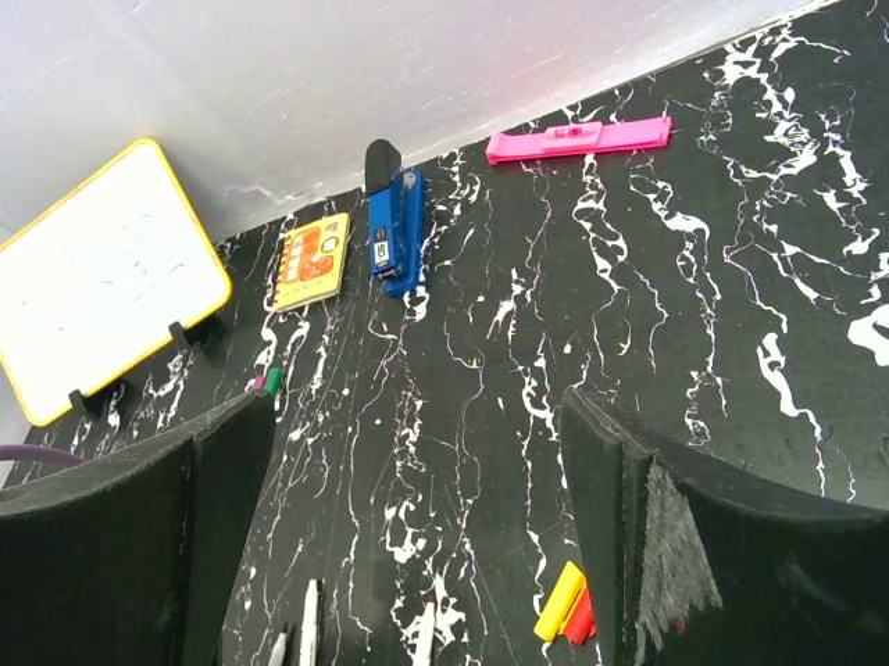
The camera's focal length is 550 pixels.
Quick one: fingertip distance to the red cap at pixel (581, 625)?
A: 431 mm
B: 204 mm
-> B
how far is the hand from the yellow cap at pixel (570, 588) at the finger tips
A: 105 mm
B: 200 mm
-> B
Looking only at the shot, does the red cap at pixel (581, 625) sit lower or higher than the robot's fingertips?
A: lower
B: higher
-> A
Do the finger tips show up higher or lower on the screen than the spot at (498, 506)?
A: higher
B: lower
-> A
